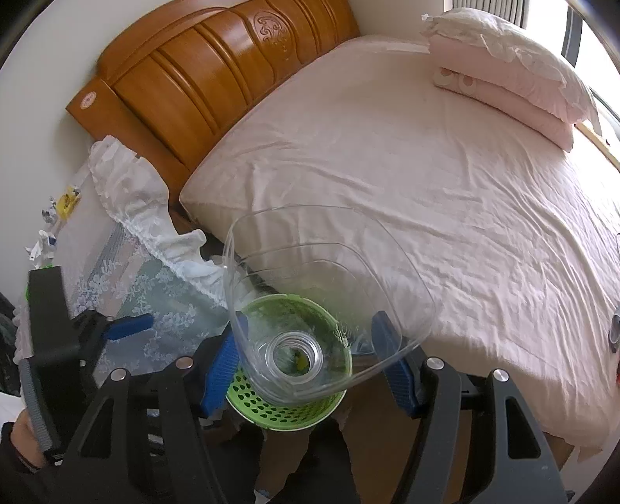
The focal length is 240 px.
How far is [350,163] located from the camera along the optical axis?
0.59 meters

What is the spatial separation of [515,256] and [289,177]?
0.60m

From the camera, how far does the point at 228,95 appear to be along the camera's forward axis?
69.3 centimetres

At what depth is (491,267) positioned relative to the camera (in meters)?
0.41

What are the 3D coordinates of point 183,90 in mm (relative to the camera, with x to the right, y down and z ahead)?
(-399, -515, 557)

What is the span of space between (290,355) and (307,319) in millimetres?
336

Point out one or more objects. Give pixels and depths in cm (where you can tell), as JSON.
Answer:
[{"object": "wooden headboard", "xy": [200, 77], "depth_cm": 57.5}, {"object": "bed", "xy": [427, 174], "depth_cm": 53.4}, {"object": "basket", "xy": [286, 409]}, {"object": "clear plastic bottle", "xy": [329, 272]}, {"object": "white lace cloth", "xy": [126, 264]}]

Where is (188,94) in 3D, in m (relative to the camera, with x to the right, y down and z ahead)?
(-0.389, -0.507, 0.576)

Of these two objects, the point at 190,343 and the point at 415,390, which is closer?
the point at 415,390

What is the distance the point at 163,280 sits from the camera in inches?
13.36

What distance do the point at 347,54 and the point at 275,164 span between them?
2.698ft

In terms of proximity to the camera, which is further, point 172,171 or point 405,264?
point 172,171

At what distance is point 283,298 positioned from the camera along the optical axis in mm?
454

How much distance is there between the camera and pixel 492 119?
1.879 feet

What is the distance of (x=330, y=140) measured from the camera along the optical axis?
25.10 inches

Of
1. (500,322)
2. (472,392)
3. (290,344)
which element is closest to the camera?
(472,392)

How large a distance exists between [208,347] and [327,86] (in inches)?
37.84

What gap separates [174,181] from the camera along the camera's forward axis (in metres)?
0.71
